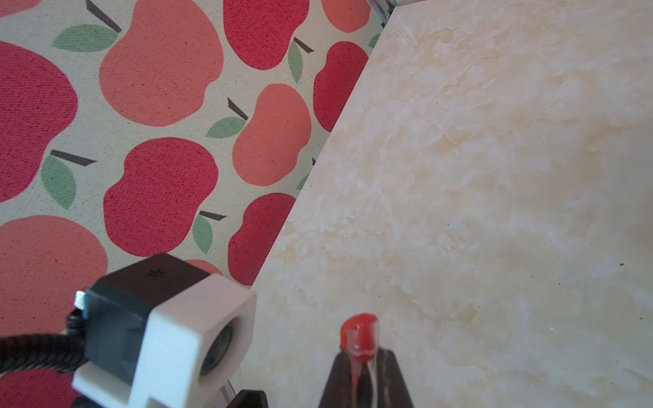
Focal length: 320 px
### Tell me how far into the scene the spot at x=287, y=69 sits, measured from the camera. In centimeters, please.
60.3 cm

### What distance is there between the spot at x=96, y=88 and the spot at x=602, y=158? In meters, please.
0.609 m

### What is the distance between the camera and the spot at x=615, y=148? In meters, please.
0.269 m

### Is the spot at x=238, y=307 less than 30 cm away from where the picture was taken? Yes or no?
yes

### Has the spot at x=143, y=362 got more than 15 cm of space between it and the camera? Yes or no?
no

